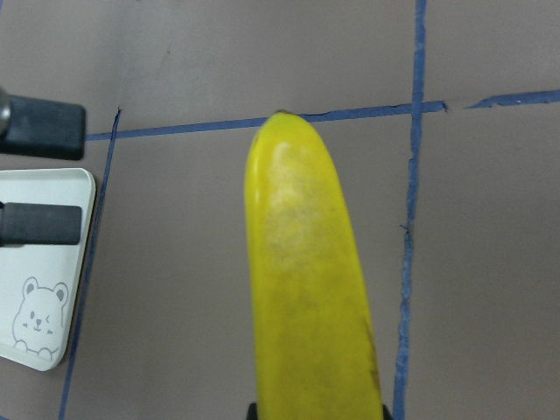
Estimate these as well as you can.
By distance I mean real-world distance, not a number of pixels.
| the spot at pixel <105, 117> to the spot at pixel <382, 16> straight line | 394mm |
| closest between the spot at pixel <117, 139> and the spot at pixel <234, 128> | the spot at pixel <234, 128> |
| nearer item, the spot at pixel <382, 16> vs the spot at pixel <108, 78> | the spot at pixel <382, 16> |
| farther one between the spot at pixel <307, 342> and the spot at pixel <381, 45> | the spot at pixel <381, 45> |
| the spot at pixel <105, 117> distance to camera | 573mm |
